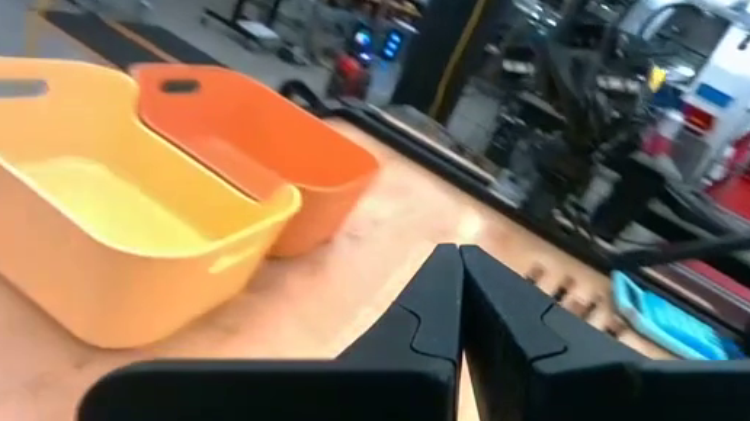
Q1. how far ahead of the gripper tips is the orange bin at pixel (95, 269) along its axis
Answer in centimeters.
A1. Around 9.1 centimetres to go.

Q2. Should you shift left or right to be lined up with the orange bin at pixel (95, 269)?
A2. Left, as far as I can tell.

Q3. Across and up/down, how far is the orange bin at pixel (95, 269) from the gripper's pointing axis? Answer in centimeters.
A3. It's 15.6 centimetres to the left and 5.4 centimetres down.

